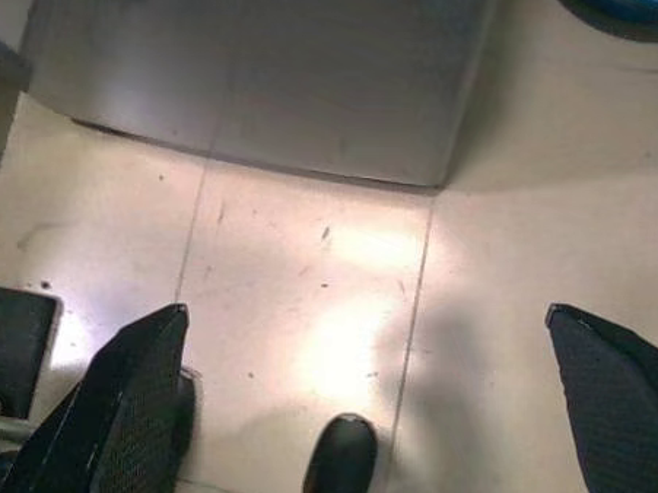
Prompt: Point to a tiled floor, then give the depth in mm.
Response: (310, 270), 717 millimeters

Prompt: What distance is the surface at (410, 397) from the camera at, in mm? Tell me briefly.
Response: It's 685 millimeters away.

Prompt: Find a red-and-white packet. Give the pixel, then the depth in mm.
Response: I can't spot any red-and-white packet.

